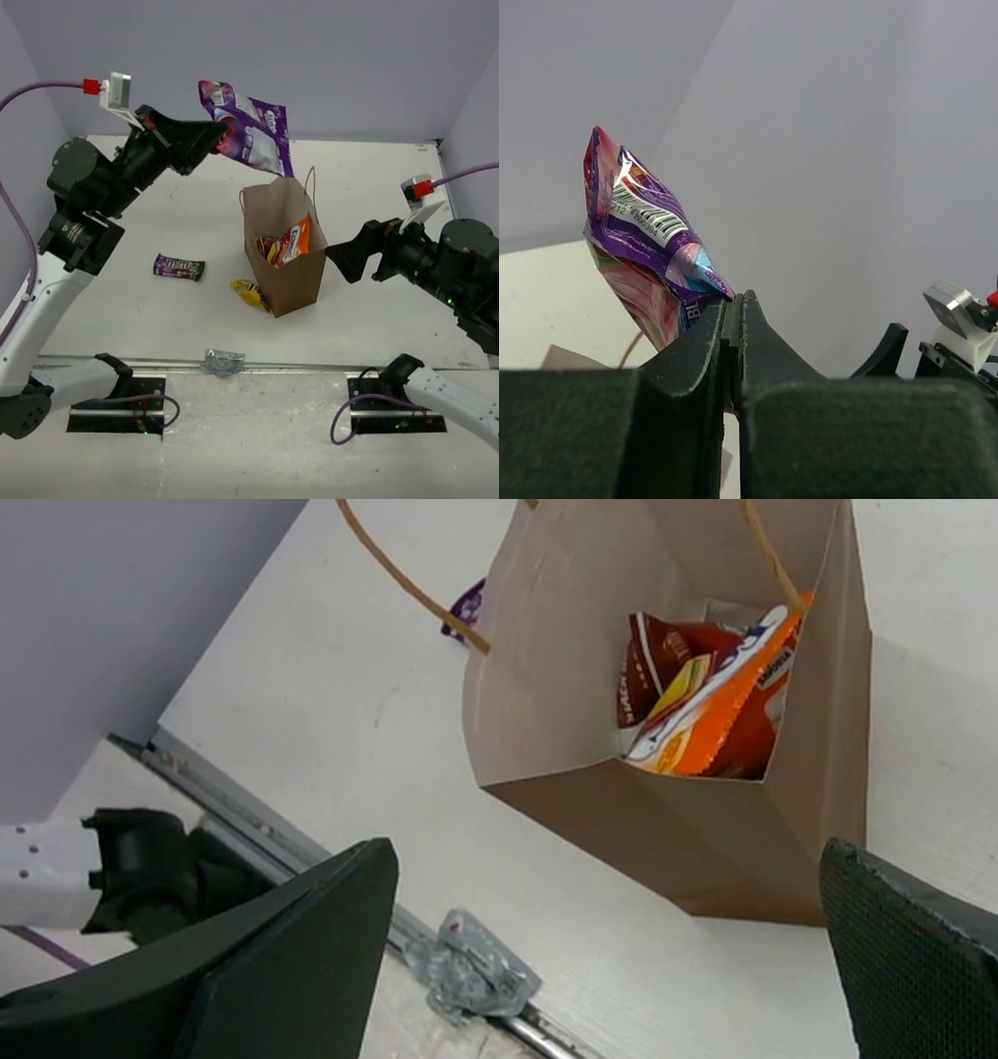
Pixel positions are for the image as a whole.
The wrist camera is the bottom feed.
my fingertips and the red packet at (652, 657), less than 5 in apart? No.
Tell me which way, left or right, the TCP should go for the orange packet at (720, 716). To center on the orange packet at (720, 716), the arm must translate right.
